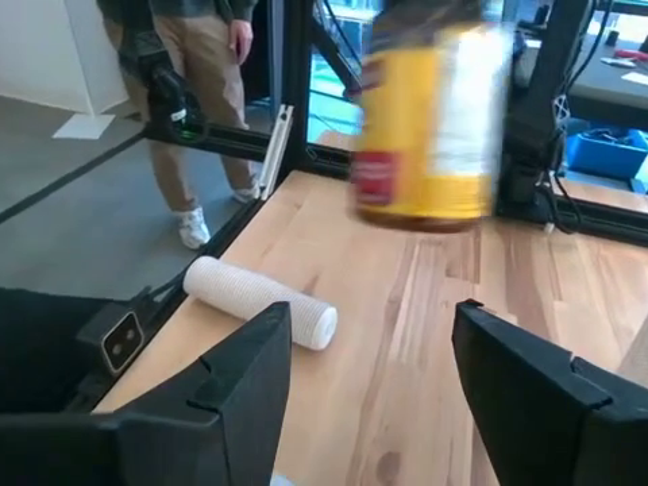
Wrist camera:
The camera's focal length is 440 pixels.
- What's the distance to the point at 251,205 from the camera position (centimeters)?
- 64.4 cm
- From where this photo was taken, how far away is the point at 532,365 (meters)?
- 0.070 m
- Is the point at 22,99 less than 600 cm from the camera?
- yes
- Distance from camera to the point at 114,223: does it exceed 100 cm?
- yes
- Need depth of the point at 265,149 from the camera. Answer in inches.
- 29.6 in
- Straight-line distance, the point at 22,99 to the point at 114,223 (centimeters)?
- 176.0 cm
